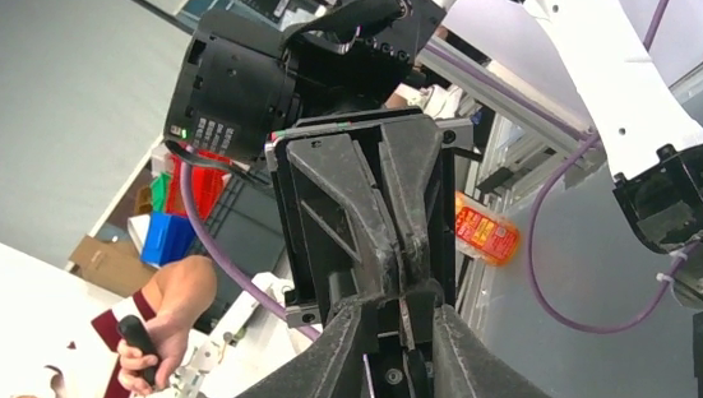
Estimate how far point (171, 255) lies from point (509, 89) in the physical scene. Tell me briefly. Answer: I'd say 1.65m.
Which of point (530, 342) and point (171, 255) is at the front, depth-wise? Tell me briefly. Answer: It looks like point (530, 342) is nearer.
Could you estimate how far point (15, 117) is from the camera? Tell me briefly. Answer: 2.47m from the camera.
For point (304, 134) and point (70, 38), whose distance to the camera is larger? Tell me briefly. Answer: Point (70, 38) is more distant.
Please tell me the depth of point (28, 241) as seen from the camera. Tell me briefly. Answer: About 2.25m from the camera.
Point (509, 89) is how far from the camera? Tell me briefly. Answer: It's 0.77m away.
Compute the norm of the vector from point (530, 342) to point (15, 117). Tell me briefly. Answer: Just about 2.45m.
